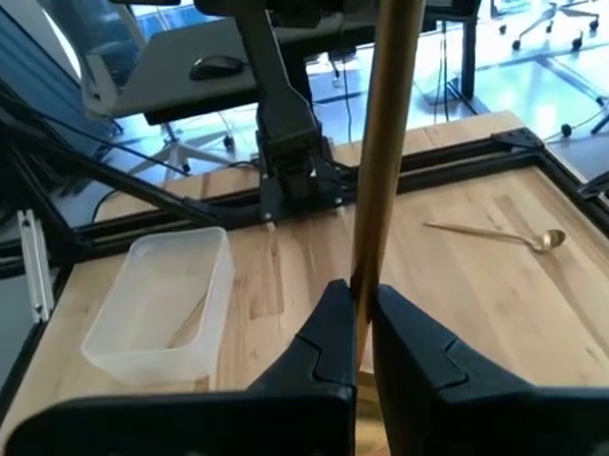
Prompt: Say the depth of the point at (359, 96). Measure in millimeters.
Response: Close to 2819 mm.

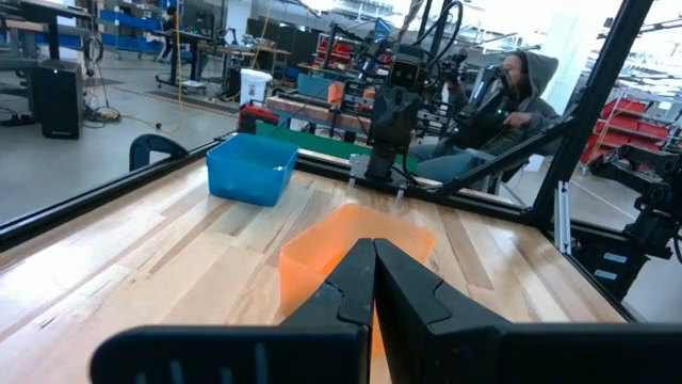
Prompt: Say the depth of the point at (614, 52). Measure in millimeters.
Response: Close to 624 mm.

